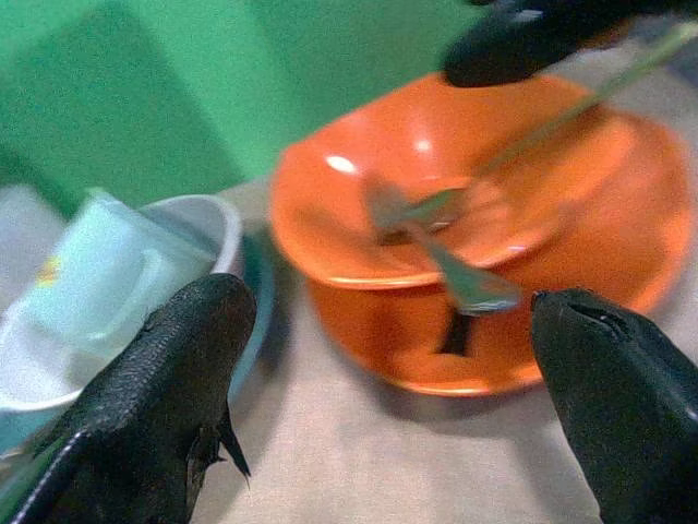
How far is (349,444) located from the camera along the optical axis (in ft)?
0.677

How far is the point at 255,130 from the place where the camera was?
15.20 inches

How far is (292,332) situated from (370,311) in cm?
5.8

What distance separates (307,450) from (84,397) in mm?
169

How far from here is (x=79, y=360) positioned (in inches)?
9.13

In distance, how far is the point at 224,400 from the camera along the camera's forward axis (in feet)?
0.279

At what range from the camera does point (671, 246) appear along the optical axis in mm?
189

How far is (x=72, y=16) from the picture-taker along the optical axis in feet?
1.053

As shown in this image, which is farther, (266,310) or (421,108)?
(421,108)

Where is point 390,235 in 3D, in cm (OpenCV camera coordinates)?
(2.3, -1.6, 26.5)

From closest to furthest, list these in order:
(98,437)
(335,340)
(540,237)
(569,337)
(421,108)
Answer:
(98,437) < (569,337) < (540,237) < (335,340) < (421,108)

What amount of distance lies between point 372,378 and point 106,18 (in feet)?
1.054

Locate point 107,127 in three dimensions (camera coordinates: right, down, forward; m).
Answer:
(-0.210, -0.116, 0.376)

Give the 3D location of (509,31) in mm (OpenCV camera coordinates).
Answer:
(50, -74, 140)

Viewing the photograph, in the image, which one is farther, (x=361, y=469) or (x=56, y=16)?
(x=56, y=16)

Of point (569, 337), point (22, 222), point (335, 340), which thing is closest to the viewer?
point (569, 337)

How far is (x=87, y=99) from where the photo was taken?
1.181ft

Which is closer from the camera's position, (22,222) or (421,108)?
(421,108)

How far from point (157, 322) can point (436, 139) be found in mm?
248

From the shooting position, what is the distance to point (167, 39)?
33.5cm

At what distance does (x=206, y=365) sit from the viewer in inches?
2.96

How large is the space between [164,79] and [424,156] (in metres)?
0.223

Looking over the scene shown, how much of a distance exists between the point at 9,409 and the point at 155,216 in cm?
12.9
